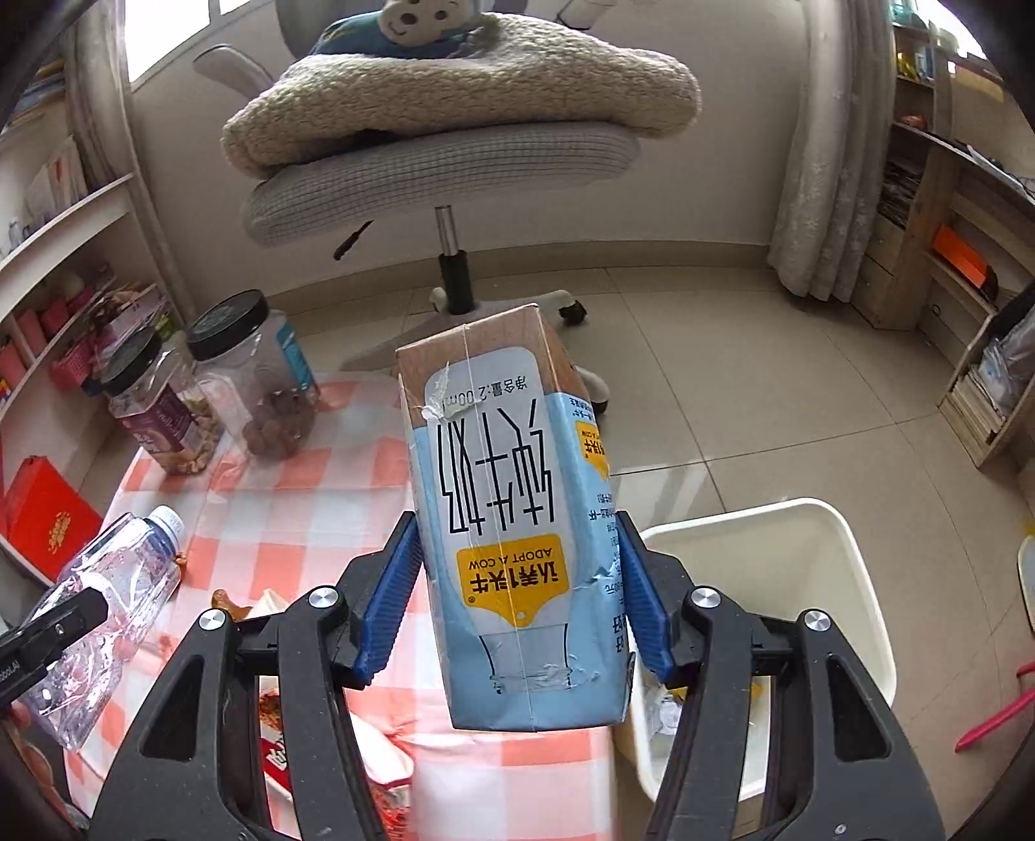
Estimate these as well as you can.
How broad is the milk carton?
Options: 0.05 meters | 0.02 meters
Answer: 0.05 meters
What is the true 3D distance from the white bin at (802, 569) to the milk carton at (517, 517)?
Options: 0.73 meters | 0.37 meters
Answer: 0.37 meters
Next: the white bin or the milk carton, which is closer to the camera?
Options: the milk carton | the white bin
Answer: the milk carton
